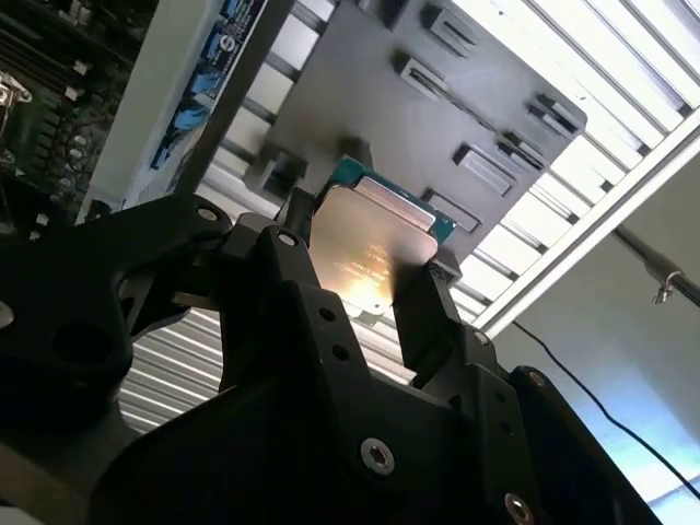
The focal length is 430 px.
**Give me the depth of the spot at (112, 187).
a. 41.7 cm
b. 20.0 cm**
b

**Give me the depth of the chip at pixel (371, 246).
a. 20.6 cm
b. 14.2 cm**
b

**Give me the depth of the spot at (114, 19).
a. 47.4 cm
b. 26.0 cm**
b

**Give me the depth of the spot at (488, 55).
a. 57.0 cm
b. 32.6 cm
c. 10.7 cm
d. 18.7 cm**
b

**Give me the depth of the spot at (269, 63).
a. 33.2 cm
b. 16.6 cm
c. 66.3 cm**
a

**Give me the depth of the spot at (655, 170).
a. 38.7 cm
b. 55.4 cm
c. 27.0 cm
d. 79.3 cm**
a

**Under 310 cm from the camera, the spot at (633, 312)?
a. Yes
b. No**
a

